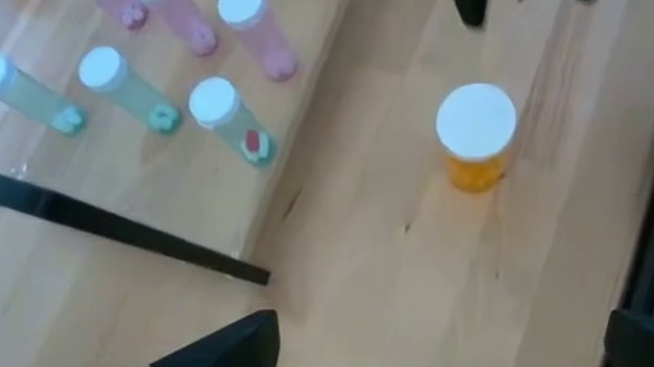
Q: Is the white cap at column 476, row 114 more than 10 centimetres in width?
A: No
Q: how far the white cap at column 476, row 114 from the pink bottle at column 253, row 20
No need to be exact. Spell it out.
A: Fourteen centimetres
